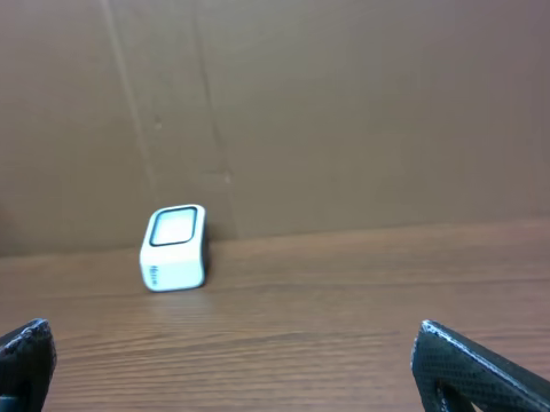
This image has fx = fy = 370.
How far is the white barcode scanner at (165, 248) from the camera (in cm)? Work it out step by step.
True span ≈ 9.3 cm
Opposite edges: (142, 248), (205, 248)
Apparent span = 205 - 142 = 63 px
Depth = focal length × true span / apparent span = 370 × 9.3 / 63 = 54.6 cm
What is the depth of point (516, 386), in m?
0.062
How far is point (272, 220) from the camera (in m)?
0.648
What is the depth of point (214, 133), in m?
0.615
